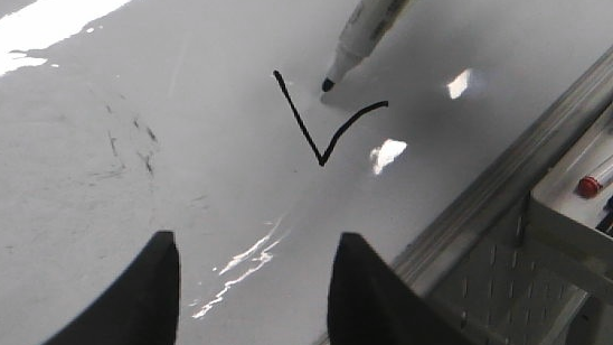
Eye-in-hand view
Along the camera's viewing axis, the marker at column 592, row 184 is 454mm out.
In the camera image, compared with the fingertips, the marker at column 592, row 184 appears higher.
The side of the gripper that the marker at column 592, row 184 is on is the right.
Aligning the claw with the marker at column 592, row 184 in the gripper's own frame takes 279mm to the right and 140mm down.
